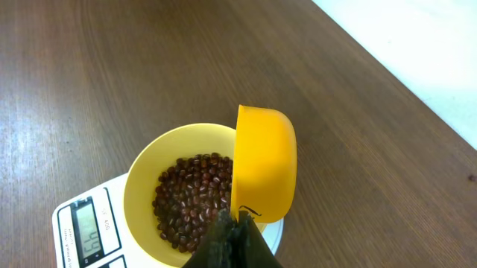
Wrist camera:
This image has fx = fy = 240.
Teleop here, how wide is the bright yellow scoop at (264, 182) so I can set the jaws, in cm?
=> 3.0 cm or so.
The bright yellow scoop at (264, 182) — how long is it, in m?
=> I'd put the bright yellow scoop at (264, 182) at 0.058 m.
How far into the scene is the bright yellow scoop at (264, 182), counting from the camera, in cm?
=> Estimated at 10.7 cm.
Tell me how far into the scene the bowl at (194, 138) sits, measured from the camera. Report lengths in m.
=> About 0.232 m from the camera.
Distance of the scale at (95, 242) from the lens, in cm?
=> Somewhere near 23.2 cm.
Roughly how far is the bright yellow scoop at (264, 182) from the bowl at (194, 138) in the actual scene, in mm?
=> Somewhere around 136 mm.
